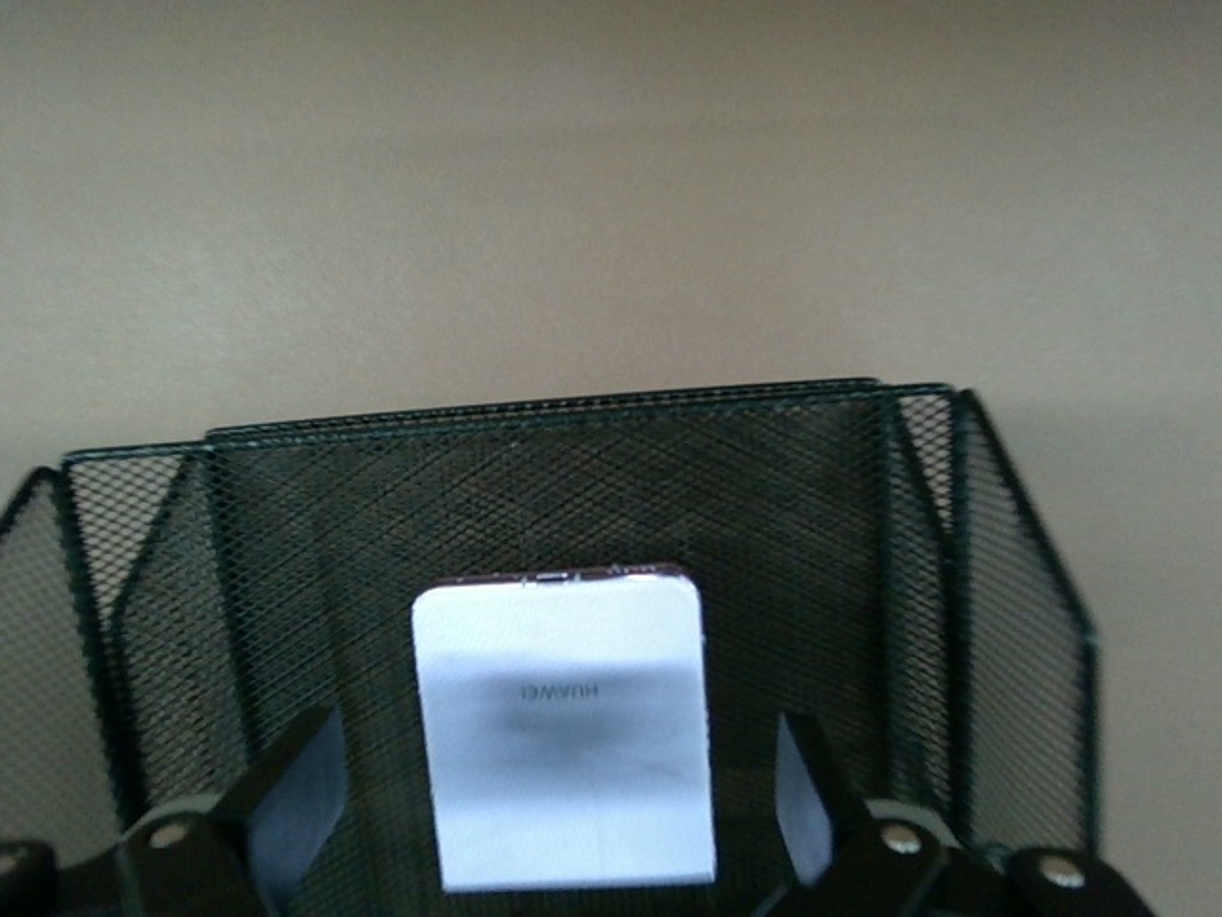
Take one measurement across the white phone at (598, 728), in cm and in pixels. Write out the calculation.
Physical size ≈ 7.3 cm
Edges: (427, 739), (707, 722)
Size in the image = √((707 − 427)² + (739 − 722)²) = 281 px
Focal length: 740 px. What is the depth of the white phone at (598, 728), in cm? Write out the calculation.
Depth = focal length × physical size / size in the image = 740 × 7.3 / 281 = 19.2 cm
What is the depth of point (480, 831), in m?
0.19
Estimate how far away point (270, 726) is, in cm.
27.3
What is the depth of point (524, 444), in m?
0.26
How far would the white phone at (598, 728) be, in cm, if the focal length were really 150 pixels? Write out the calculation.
Depth = focal length × physical size / size in the image = 150 × 7.3 / 281 = 3.9 cm
